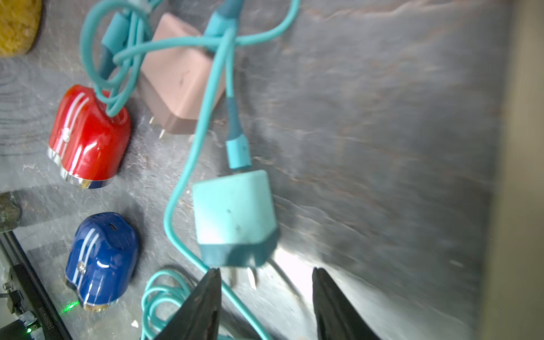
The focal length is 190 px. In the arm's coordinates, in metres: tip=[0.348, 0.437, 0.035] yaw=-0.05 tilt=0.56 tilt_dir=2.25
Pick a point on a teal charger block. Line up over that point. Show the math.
Teal charger block: at (235, 215)
Going straight down, the gripper lands at: (281, 255)
Offset right in the picture ≈ -0.016 m
Offset up in the picture ≈ 0.028 m
Picture right, in the arm's axes = (cos(yaw), sin(yaw)) = (cos(-0.05), sin(-0.05)) = (0.999, -0.050)
Picture up, in the arm's axes = (-sin(yaw), cos(yaw)) = (0.050, 0.999)
Move = offset right * picture right + offset up * picture up = -0.016 * (0.999, -0.050) + 0.028 * (0.050, 0.999) = (-0.015, 0.029) m
Goal = tip + move = (0.348, 0.437) + (-0.015, 0.029) = (0.333, 0.466) m
Distance to move = sqrt((-0.015)^2 + 0.029^2) = 0.033 m
Lined up before the move (within 0.02 m)? 0.033 >= 0.02, so no
